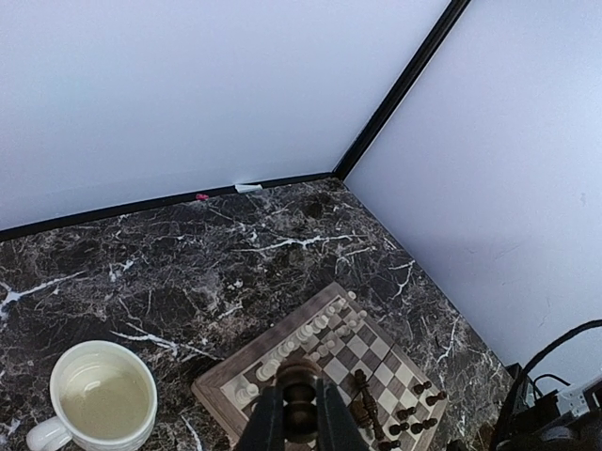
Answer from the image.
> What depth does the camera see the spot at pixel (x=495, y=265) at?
The spot at pixel (x=495, y=265) appears at a camera distance of 67.4 centimeters.
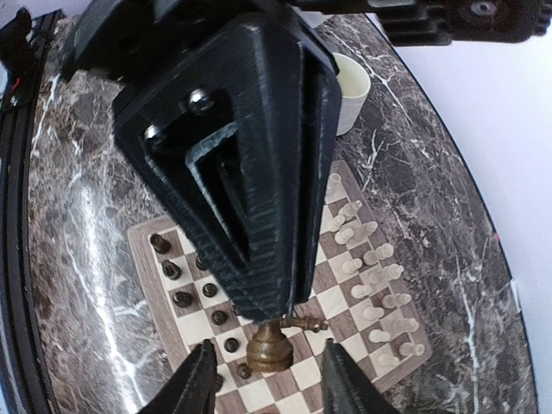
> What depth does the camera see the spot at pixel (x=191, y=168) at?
The spot at pixel (x=191, y=168) appears at a camera distance of 8.9 centimeters.
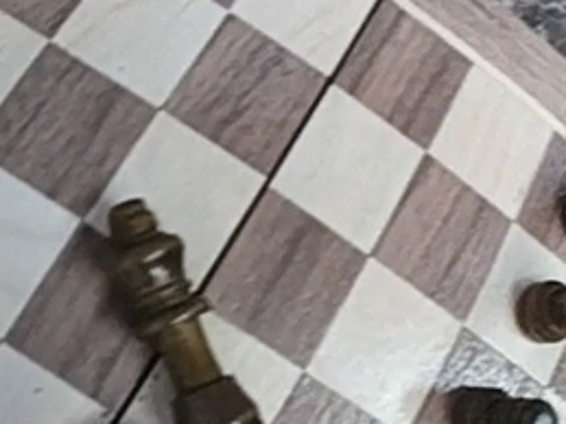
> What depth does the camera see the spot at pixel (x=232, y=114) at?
The spot at pixel (x=232, y=114) appears at a camera distance of 17.0 centimeters.
